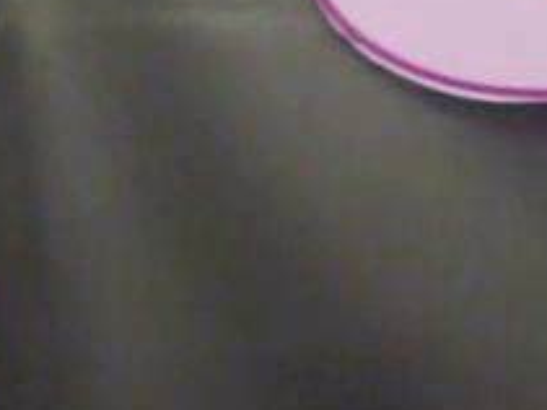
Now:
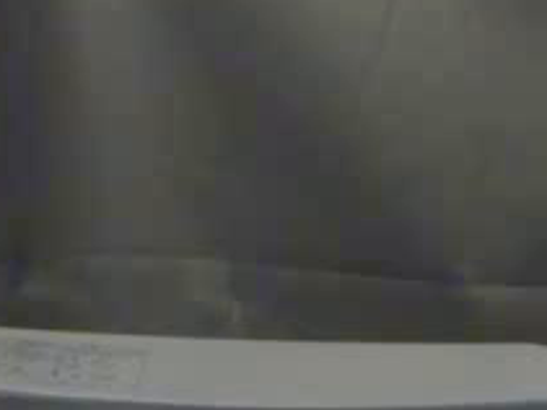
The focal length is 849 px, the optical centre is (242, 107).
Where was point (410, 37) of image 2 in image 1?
[515, 307]
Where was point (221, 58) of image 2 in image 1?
[282, 343]
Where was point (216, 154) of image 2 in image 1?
out of view
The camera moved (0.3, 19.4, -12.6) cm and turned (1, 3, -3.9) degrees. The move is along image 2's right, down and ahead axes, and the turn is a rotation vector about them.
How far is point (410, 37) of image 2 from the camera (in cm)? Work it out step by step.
Same point in image 1: (515, 307)
Lens distortion: too large to triangulate
Estimated depth ≈ 56.1 cm
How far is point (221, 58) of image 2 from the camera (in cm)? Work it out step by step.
Same point in image 1: (282, 343)
Lens distortion: too large to triangulate
Estimated depth ≈ 57.1 cm
